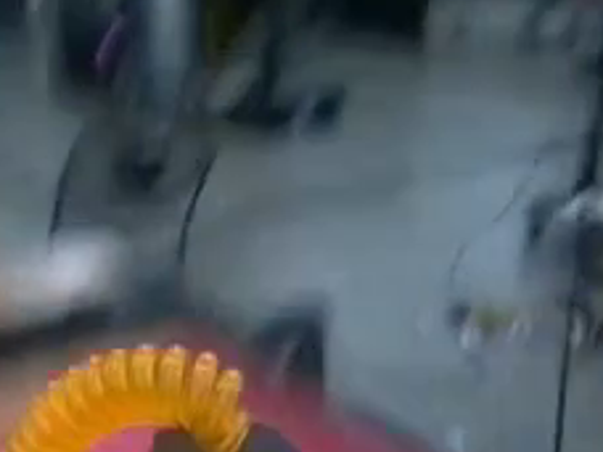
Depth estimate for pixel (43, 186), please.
3614mm

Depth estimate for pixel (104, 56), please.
4489mm

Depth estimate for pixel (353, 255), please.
3204mm

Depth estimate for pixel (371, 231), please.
3446mm

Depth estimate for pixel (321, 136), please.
4697mm

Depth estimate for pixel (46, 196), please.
3475mm

